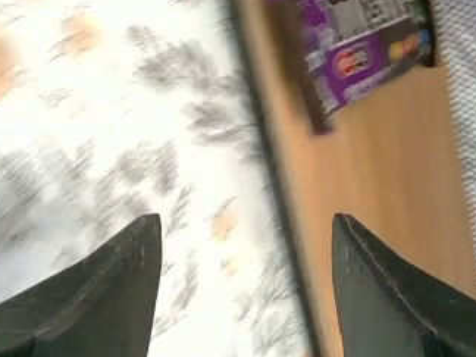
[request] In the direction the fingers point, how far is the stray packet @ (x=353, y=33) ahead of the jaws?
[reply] 13.0 cm
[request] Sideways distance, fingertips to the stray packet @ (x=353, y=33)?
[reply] 4.8 cm to the right
